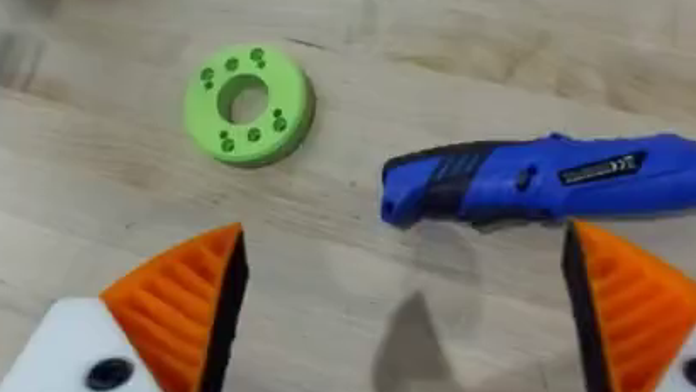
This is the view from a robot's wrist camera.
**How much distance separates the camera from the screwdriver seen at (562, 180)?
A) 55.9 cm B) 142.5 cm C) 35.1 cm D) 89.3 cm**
C

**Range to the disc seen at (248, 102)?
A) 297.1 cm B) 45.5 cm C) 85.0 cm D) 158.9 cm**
B

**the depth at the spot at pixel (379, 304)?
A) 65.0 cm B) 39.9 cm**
B

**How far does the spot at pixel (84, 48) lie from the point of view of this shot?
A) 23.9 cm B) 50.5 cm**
B

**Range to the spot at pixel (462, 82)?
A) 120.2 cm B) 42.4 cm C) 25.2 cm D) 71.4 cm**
B

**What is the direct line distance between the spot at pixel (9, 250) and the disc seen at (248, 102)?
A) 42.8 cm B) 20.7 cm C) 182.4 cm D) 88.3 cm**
B

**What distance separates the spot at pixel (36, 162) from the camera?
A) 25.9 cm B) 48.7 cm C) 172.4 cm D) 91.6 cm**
B

